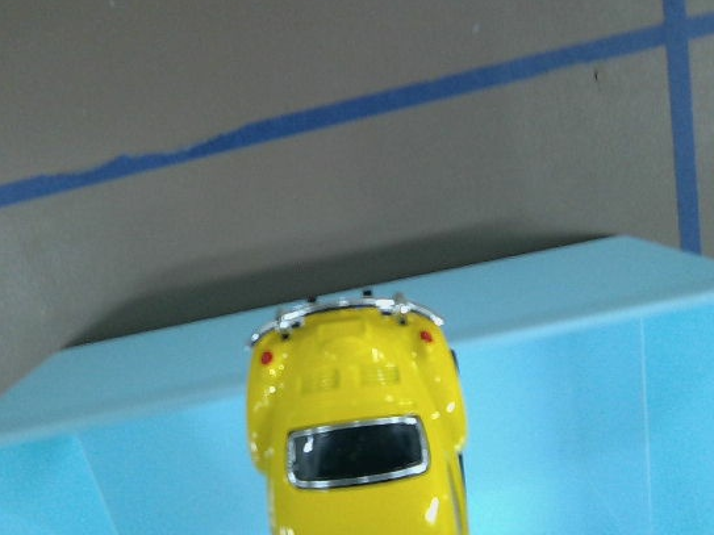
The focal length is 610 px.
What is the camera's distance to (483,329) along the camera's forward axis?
20.8 centimetres

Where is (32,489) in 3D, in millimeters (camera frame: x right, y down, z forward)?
(-139, 95, 253)

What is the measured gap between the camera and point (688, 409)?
29.2cm

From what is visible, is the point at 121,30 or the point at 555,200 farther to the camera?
the point at 555,200

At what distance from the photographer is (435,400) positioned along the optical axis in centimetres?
12.6

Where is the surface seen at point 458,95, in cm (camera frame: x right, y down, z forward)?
(4.6, -7.8, 27.9)

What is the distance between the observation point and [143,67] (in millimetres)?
265

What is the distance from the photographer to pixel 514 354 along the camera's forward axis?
0.31 m

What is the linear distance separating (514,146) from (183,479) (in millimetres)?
236

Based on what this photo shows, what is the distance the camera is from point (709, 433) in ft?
0.92

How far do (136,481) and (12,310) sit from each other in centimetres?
10.7

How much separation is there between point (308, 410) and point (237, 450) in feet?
0.69

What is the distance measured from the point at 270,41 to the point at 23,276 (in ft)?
0.53

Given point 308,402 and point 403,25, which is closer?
point 308,402

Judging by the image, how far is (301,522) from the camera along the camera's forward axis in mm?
115

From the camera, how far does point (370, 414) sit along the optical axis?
0.12 metres

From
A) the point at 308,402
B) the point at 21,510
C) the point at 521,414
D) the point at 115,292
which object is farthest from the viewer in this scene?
the point at 521,414

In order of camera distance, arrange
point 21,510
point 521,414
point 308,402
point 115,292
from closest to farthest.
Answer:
point 308,402, point 21,510, point 115,292, point 521,414

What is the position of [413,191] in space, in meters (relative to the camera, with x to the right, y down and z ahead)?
(0.027, -0.036, 0.289)

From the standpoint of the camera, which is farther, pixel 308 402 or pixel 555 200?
pixel 555 200

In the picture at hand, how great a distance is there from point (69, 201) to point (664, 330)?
0.29 metres

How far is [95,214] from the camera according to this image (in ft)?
0.91

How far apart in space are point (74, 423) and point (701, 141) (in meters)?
0.30
